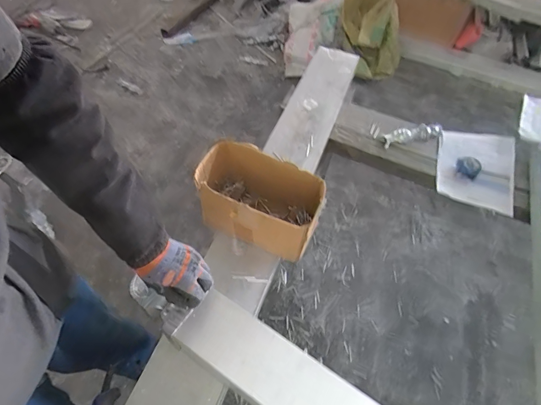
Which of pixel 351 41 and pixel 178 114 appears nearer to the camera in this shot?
pixel 178 114

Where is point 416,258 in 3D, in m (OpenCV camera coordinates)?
(0.620, 0.236, 1.511)

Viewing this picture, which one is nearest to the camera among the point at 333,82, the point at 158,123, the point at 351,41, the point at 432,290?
the point at 333,82

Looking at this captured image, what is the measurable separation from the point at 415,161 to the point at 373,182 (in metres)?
0.68

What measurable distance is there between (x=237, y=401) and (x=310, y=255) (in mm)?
593

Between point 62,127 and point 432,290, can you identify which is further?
point 432,290

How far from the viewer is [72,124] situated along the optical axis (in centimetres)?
41.7

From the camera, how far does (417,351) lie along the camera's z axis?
4.274ft

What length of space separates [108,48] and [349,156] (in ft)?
5.82

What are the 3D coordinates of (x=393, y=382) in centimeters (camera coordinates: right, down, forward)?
(42.8, 63.1, 124.5)

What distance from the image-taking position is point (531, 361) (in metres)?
1.23

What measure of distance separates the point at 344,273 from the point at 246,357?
0.95 meters

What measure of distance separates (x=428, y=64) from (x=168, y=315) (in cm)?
219.9

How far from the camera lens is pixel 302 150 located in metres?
0.95

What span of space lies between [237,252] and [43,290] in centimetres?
39.1

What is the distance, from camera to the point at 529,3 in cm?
192.5

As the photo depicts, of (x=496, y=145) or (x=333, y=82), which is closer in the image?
(x=496, y=145)

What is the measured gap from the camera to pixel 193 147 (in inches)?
68.06

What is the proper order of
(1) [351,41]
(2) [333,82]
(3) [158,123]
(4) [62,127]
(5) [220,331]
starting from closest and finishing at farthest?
1. (4) [62,127]
2. (5) [220,331]
3. (2) [333,82]
4. (3) [158,123]
5. (1) [351,41]

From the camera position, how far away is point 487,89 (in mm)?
1925

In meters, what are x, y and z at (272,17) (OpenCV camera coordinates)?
(0.015, -1.172, 2.247)

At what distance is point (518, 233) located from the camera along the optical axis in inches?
56.63

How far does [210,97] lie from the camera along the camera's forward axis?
78.55 inches
